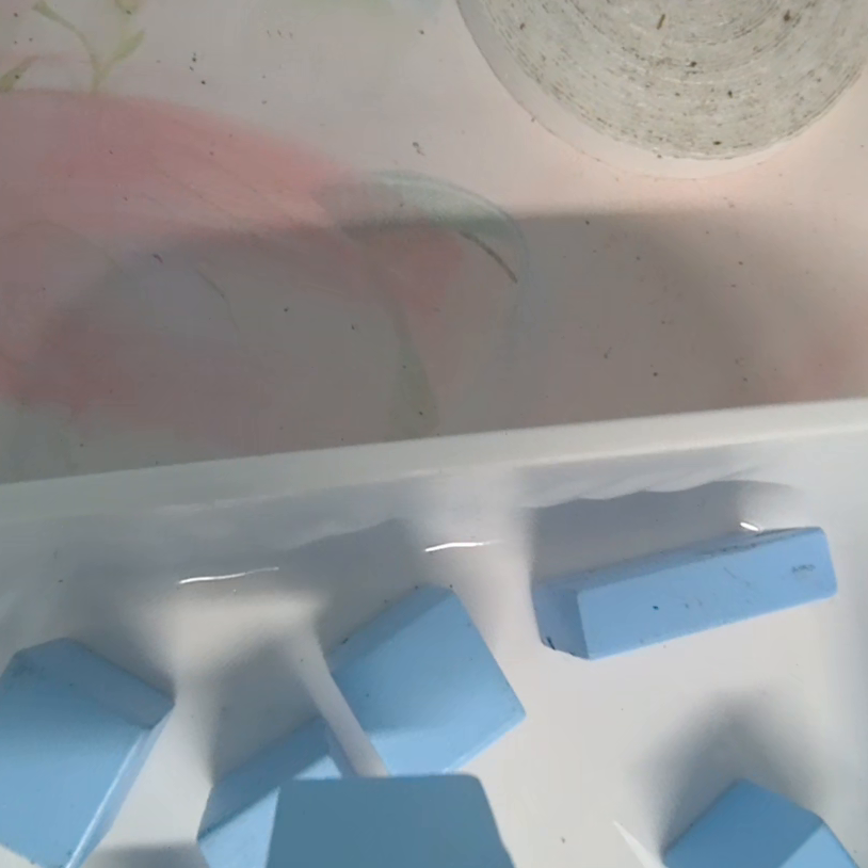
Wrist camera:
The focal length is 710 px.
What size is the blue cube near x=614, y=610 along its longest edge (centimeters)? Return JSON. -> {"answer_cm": 6.5}
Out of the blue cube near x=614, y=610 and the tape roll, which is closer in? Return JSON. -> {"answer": "blue cube"}
